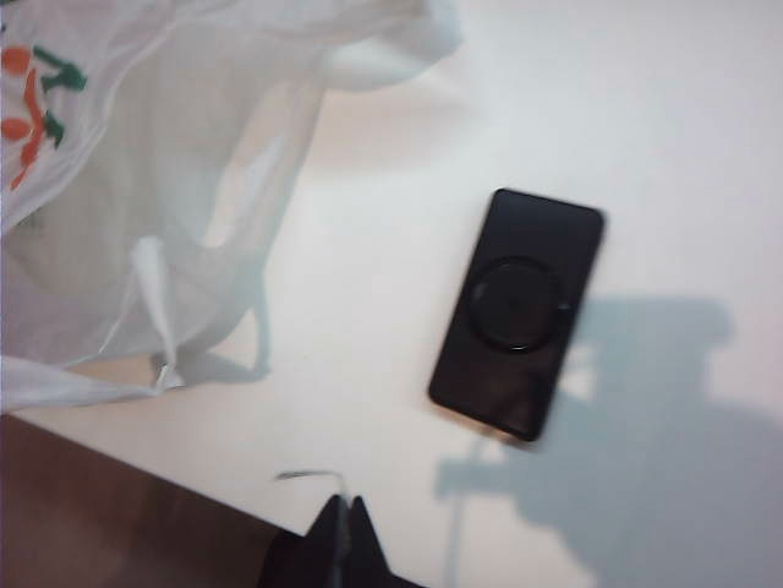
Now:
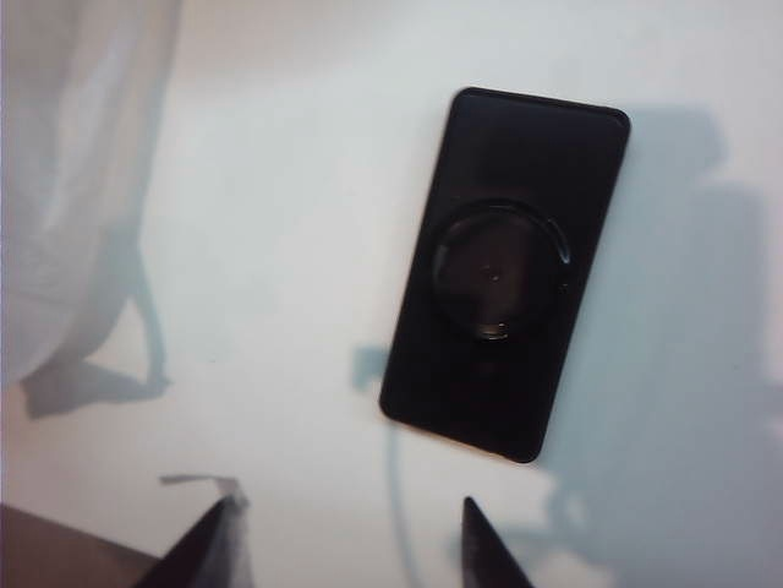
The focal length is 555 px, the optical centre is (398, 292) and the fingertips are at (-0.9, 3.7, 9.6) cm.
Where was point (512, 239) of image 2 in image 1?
[528, 283]
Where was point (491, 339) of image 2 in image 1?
[510, 347]
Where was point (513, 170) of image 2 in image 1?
[529, 240]
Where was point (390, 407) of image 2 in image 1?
[436, 390]
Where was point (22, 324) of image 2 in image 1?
[189, 305]
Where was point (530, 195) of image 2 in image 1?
[540, 255]
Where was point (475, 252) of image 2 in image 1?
[503, 289]
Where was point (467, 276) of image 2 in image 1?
[497, 304]
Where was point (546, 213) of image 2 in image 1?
[550, 268]
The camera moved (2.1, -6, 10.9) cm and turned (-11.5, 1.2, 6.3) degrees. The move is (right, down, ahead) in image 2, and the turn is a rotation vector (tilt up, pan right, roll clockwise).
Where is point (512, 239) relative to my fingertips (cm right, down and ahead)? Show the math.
In image 1: (528, 283)
Lens distortion: small
Without the rotation = (528, 283) rotated by (11.5, -1.2, -6.3) degrees = (511, 156)
Disparity in y = 156 - 239 = -83 px
Pixels from centre = 156 - 292 = -136 px
Depth = (focal length * move down - pixels from centre * move ahead) / disparity = (555 * (-6) - (-136) * 10.9) / (-83) = (-3330 - (-1482.4)) / (-83) = -1847.6 / (-83) = 22.3 cm
Right of the camera = (x - centre x) * depth / focal length = (512 - 398) * 22.3 / 555 = 4.6 cm
Down from the camera = (y - centre y) * depth / focal length = (239 - 292) * 22.3 / 555 = -2.1 cm
Offset = (right, down, depth) - fingertips = (4.6, -2.1, 22.3) - (-0.9, 3.7, 9.6) = (5.5, -5.8, 12.7) cm
Would closing now pinch that exact spot? no
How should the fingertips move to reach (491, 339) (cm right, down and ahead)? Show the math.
In image 1: (510, 347)
Lens distortion: small
Without the rotation = (510, 347) rotated by (11.5, -1.2, -6.3) degrees = (497, 223)
Disparity in y = 223 - 339 = -116 px
Pixels from centre = 223 - 292 = -69 px
Depth = (focal length * move down - pixels from centre * move ahead) / disparity = (555 * (-6) - (-69) * 10.9) / (-116) = (-3330 - (-752.1)) / (-116) = -2577.9 / (-116) = 22.2 cm
Right of the camera = (x - centre x) * depth / focal length = (491 - 398) * 22.2 / 555 = 3.7 cm
Down from the camera = (y - centre y) * depth / focal length = (339 - 292) * 22.2 / 555 = 1.9 cm
Offset = (right, down, depth) - fingertips = (3.7, 1.9, 22.2) - (-0.9, 3.7, 9.6) = (4.6, -1.8, 12.6) cm
Would closing now pinch that exact spot? no
